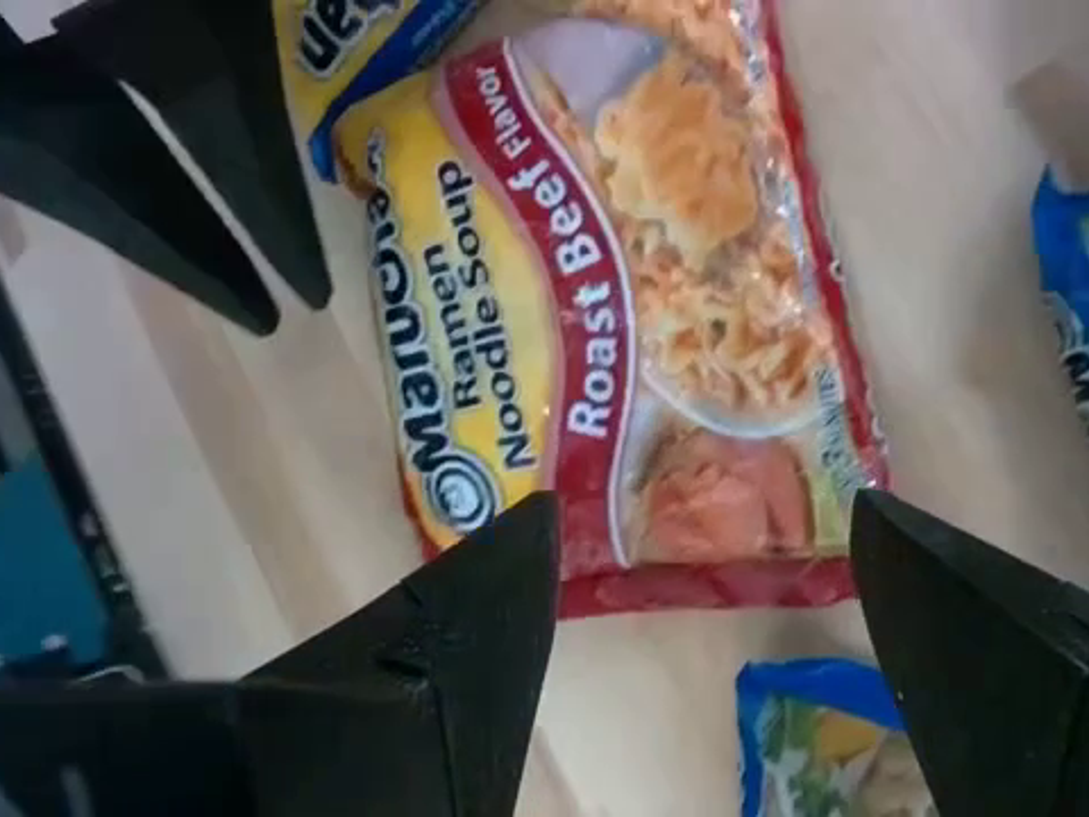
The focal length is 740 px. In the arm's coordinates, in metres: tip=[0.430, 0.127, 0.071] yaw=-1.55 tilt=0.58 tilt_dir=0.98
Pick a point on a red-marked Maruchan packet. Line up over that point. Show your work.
Red-marked Maruchan packet: at (625, 366)
Going straight down, the gripper lands at: (814, 488)
Gap right in the image ~ -0.037 m
Gap up in the image ~ 0.025 m
Image right, in the arm's axes = (cos(yaw), sin(yaw)) = (cos(-1.55), sin(-1.55)) = (0.021, -1.000)
Image up, in the arm's axes = (-sin(yaw), cos(yaw)) = (1.000, 0.021)
Move = gap right * image right + gap up * image up = -0.037 * (0.021, -1.000) + 0.025 * (1.000, 0.021) = (0.024, 0.038) m
Goal = tip + move = (0.430, 0.127) + (0.024, 0.038) = (0.454, 0.165) m
Length of the move = sqrt(0.024**2 + 0.038**2) = 0.045 m
Lined up before moving (within 0.02 m)? 0.045 >= 0.02, so no
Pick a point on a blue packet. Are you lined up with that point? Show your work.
Blue packet: at (831, 763)
Going straight down, the gripper lands at: (814, 488)
Gap right in the image ~ 0.005 m
Gap up in the image ~ -0.053 m
Image right, in the arm's axes = (cos(yaw), sin(yaw)) = (cos(-1.55), sin(-1.55)) = (0.021, -1.000)
Image up, in the arm's axes = (-sin(yaw), cos(yaw)) = (1.000, 0.021)
Move = gap right * image right + gap up * image up = 0.005 * (0.021, -1.000) + (-0.053) * (1.000, 0.021) = (-0.053, -0.006) m
Goal = tip + move = (0.430, 0.127) + (-0.053, -0.006) = (0.377, 0.121) m
Length of the move = sqrt((-0.053)**2 + (-0.006)**2) = 0.053 m
Lined up (within 0.02 m)? 0.053 >= 0.02, so no
